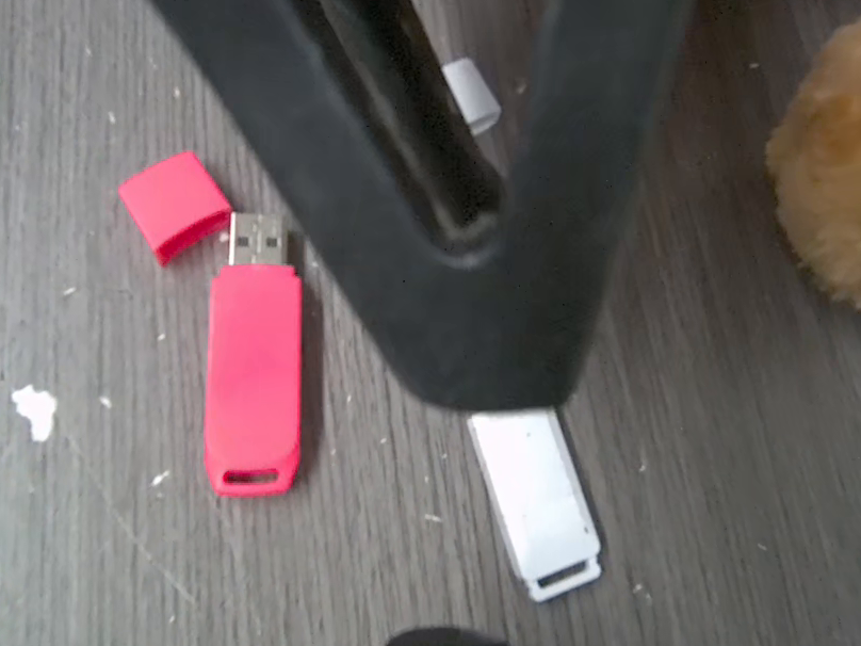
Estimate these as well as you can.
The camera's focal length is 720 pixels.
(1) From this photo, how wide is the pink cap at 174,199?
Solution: 0.018 metres
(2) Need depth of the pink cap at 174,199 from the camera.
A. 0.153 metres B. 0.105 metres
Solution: A
